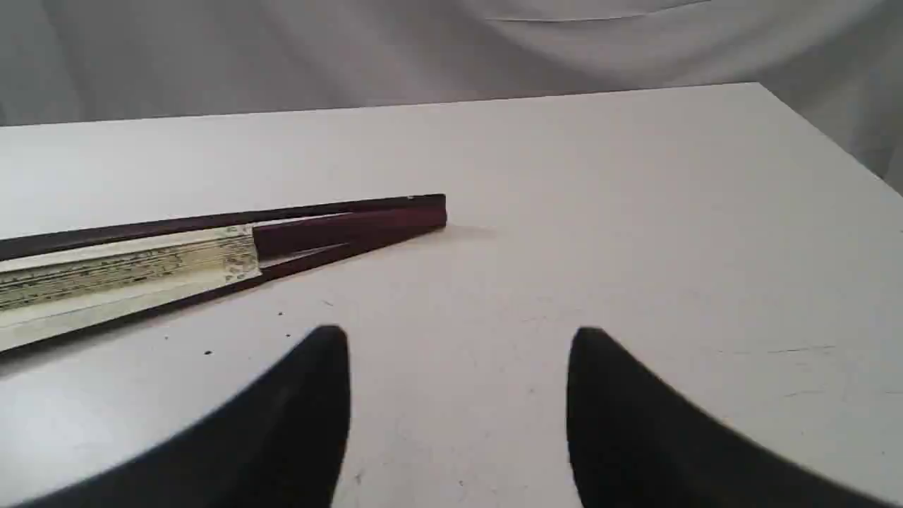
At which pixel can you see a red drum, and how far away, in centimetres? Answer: I can't answer that: there isn't a red drum in the photo.
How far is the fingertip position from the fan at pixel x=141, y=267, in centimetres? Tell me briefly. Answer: The fingertips are 38.6 centimeters from the fan at pixel x=141, y=267.
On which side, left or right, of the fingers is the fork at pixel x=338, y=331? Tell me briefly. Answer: The camera can't see the fork from here.
